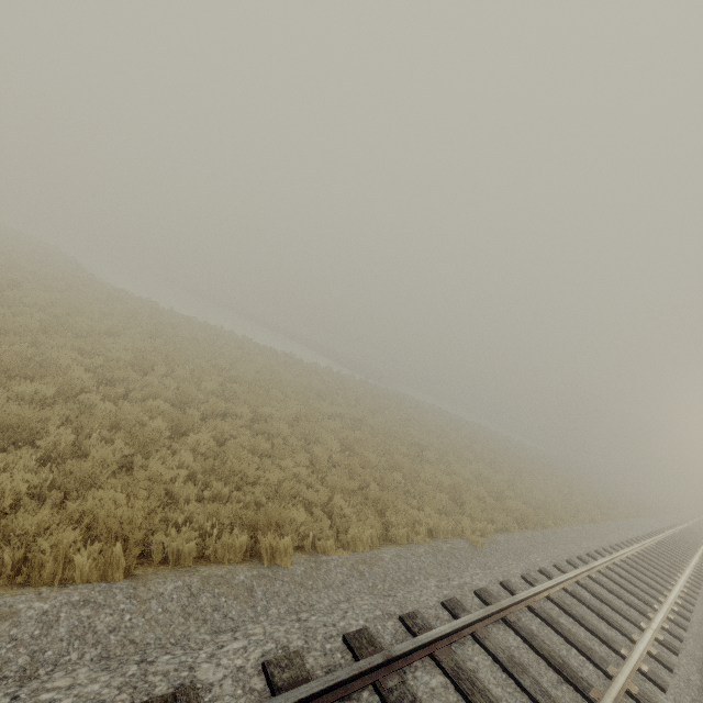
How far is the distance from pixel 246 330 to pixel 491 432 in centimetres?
3268

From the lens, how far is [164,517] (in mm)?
5559

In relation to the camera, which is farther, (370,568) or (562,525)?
(562,525)

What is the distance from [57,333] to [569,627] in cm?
1544

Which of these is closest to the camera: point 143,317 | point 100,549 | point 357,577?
point 100,549

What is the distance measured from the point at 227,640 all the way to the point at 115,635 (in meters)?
1.02

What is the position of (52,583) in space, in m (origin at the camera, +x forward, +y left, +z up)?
(3.71, 3.16, -2.45)

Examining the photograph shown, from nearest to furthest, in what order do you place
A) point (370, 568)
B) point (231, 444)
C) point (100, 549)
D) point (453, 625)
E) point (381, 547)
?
point (100, 549) → point (453, 625) → point (370, 568) → point (381, 547) → point (231, 444)

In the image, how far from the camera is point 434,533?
29.3 feet

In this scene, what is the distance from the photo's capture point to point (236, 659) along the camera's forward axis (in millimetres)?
3355

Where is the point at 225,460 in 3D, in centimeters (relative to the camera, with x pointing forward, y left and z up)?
(794, 284, -247)

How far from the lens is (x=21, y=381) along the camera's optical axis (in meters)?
7.23

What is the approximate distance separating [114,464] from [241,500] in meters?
2.32

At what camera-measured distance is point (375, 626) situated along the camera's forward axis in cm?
450

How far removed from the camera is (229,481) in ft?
24.0

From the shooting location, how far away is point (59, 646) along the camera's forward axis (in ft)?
9.81

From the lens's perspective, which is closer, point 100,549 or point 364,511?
point 100,549

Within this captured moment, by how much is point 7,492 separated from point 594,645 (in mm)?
9480

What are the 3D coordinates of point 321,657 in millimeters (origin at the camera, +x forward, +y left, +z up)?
(3754, 323, -3267)

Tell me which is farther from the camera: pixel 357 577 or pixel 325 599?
pixel 357 577

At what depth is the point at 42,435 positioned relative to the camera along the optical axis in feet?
19.4
